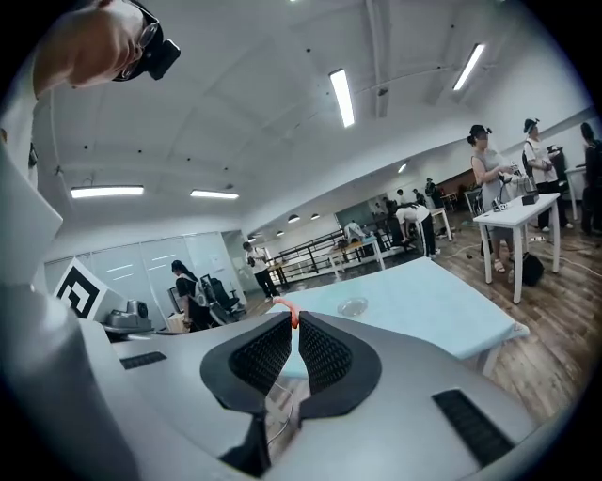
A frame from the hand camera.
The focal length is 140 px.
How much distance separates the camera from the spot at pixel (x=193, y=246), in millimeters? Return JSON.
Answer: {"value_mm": 3018}
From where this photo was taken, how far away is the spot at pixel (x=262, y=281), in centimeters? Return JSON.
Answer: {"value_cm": 338.7}
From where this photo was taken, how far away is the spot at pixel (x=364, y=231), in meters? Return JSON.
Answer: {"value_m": 2.792}
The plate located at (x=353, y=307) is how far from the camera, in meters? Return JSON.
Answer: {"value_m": 0.663}
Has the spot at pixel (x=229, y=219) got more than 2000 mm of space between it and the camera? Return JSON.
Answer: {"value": true}
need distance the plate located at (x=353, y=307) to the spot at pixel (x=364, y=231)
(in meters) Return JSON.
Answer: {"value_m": 2.446}
